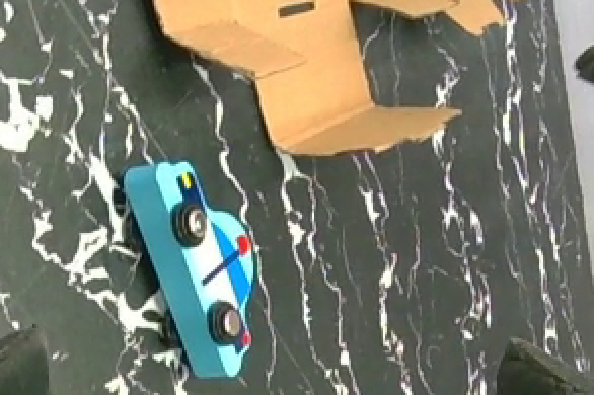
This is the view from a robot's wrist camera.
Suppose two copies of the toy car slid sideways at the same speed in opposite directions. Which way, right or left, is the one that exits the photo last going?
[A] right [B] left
[A] right
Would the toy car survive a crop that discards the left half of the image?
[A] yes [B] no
[B] no
